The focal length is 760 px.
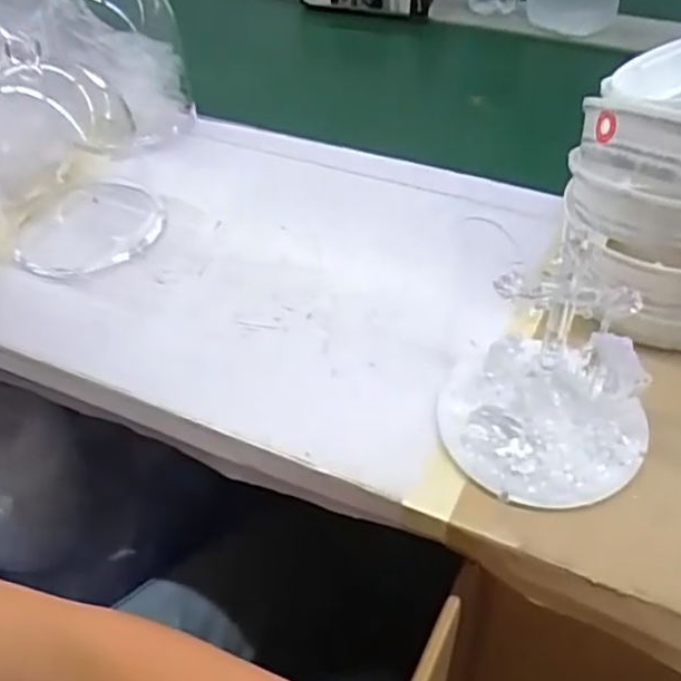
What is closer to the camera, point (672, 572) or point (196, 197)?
point (672, 572)

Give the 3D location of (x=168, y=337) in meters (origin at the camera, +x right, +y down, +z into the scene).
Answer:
(-0.140, -0.003, 0.616)

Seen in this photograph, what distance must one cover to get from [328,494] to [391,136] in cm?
70.6

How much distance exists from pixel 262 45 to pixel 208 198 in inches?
18.90

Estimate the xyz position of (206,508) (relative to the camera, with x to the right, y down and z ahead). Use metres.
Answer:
(-0.149, 0.187, 0.843)

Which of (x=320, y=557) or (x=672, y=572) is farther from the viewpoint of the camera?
(x=320, y=557)

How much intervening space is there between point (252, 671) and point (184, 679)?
1.67 inches

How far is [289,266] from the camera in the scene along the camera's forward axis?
651 millimetres

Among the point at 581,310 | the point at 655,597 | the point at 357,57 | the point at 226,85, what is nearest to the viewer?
the point at 655,597

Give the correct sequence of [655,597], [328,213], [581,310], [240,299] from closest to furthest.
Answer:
1. [655,597]
2. [581,310]
3. [240,299]
4. [328,213]

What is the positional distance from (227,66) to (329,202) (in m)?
0.551

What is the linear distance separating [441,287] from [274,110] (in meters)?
0.678

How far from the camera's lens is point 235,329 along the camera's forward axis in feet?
1.937

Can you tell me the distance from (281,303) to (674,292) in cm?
28.4

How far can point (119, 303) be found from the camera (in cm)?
61.3

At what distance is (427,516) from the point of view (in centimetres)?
46.1

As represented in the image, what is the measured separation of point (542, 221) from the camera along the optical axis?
2.024ft

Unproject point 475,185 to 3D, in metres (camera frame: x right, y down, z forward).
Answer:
(0.121, -0.139, 0.677)

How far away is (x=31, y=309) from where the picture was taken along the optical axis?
0.652 meters

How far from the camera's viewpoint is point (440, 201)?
673 millimetres

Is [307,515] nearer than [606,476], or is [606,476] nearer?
[606,476]

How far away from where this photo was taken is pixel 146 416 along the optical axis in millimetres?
537

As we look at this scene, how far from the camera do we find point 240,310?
59.3 centimetres
